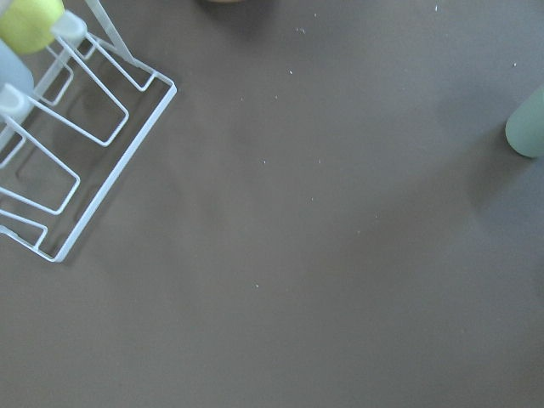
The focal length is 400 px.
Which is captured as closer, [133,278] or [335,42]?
[133,278]

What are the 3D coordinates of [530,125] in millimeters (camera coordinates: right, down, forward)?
(265, -83, 404)

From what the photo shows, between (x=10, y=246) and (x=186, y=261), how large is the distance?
0.186 metres

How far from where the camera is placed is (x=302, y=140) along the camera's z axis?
1.447 ft

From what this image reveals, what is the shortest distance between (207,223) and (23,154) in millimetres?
218

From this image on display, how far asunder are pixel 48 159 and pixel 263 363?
317 mm

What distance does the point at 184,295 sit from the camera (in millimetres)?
406

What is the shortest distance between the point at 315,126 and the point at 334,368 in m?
0.257

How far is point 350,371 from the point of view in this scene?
1.292 ft

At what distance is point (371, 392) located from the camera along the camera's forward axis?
390 millimetres

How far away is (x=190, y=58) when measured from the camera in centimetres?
45.9

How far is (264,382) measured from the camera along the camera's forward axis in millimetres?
391

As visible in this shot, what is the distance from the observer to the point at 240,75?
1.494 feet

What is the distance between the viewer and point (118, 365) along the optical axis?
1.287ft

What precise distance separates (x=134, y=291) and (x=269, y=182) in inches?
7.10

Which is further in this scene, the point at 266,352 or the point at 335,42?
the point at 335,42

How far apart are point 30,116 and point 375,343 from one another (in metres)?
0.448

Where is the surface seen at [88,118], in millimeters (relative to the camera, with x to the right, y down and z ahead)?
(-205, -98, 442)

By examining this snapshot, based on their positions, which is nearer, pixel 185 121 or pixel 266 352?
pixel 266 352

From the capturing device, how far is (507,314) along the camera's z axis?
0.407m

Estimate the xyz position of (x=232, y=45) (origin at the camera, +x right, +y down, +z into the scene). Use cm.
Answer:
(-4.7, -18.8, 46.2)
